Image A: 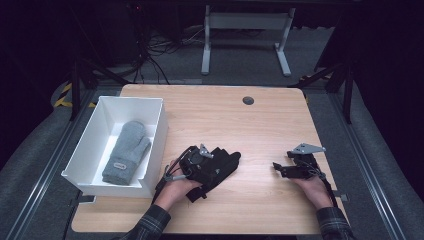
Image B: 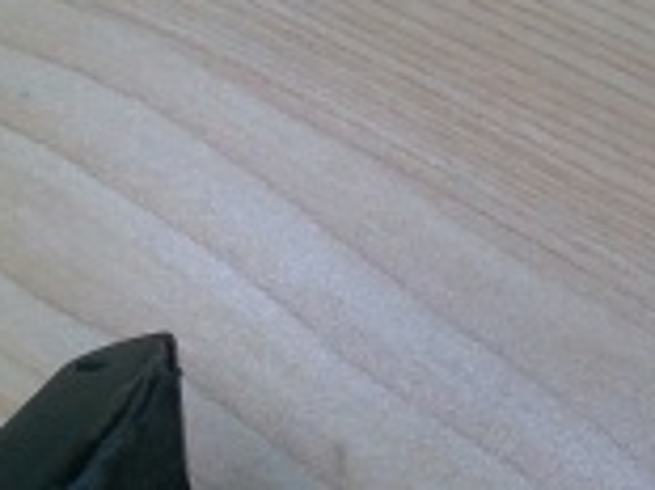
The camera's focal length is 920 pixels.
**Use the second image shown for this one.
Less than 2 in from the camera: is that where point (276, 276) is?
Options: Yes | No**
No

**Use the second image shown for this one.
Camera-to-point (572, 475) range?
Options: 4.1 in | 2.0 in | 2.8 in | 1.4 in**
4.1 in

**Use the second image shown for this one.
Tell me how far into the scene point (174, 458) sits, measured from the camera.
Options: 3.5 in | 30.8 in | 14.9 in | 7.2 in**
3.5 in

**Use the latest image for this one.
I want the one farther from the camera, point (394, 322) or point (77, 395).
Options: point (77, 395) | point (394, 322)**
point (394, 322)

